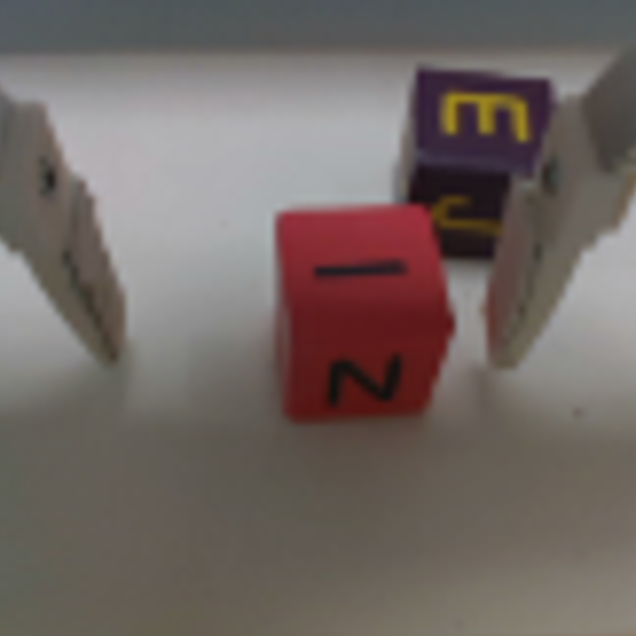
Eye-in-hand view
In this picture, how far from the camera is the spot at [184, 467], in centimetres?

18.7

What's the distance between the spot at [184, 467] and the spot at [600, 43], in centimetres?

19.4

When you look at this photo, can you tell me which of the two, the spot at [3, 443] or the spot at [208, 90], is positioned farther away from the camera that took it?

spot at [208, 90]

